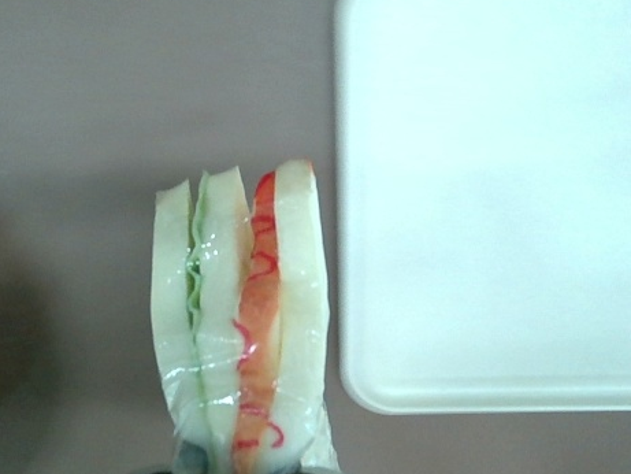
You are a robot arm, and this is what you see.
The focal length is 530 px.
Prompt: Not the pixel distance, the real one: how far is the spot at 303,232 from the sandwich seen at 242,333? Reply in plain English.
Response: About 32 millimeters, straight-line.

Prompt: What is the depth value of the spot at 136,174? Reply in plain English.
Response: The depth is 315 millimeters.

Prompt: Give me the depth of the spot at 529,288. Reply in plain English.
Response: Looks like 331 millimeters.

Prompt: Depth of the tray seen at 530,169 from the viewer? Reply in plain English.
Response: It's roughly 313 millimeters from the lens.

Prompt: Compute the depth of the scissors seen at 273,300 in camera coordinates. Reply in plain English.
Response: I can't see the scissors here.

